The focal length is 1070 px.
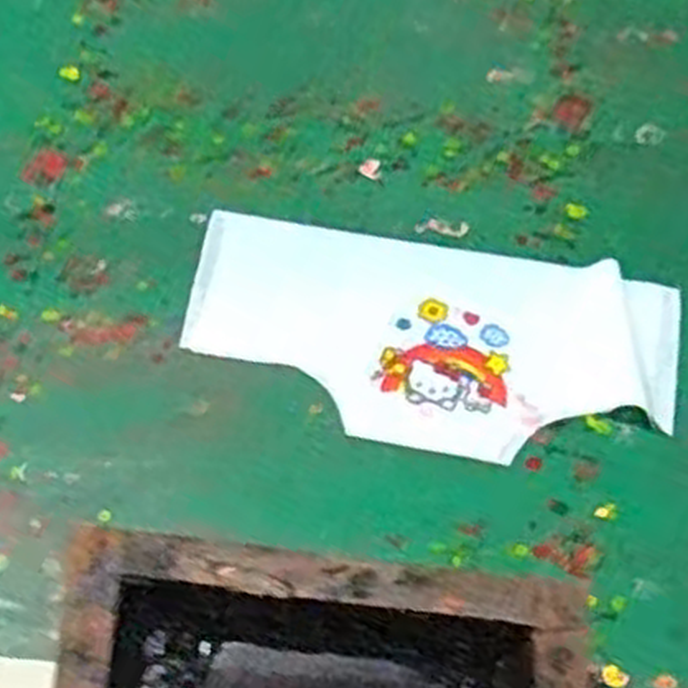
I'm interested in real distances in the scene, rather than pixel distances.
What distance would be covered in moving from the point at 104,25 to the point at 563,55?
1.112ft

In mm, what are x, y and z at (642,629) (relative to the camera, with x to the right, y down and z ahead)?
(162, 156, 581)

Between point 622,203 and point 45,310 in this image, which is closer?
point 45,310

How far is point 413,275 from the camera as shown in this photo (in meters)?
0.704

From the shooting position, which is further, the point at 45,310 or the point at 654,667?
the point at 45,310

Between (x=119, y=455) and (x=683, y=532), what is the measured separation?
0.327m

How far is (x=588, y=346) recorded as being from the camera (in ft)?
2.209

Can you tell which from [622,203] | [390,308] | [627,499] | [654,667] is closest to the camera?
[654,667]

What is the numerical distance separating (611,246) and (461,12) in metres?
0.232

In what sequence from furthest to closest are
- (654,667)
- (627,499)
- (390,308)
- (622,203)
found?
(622,203)
(390,308)
(627,499)
(654,667)

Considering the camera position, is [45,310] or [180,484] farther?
[45,310]

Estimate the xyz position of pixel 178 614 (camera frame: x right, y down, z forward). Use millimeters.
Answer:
(-78, 128, 490)

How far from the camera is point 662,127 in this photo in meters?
0.805

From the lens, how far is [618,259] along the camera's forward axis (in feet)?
2.414

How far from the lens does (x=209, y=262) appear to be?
697 mm

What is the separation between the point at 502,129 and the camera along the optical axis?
0.794 metres

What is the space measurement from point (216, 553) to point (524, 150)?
0.424 m

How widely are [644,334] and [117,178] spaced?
1.171ft

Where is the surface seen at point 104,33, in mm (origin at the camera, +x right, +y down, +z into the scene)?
(-177, -224, 808)

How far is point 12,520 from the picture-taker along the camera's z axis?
578 millimetres

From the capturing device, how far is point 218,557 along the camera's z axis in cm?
47.3

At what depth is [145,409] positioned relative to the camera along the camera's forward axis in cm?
62.8

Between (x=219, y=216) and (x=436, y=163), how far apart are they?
0.158 meters
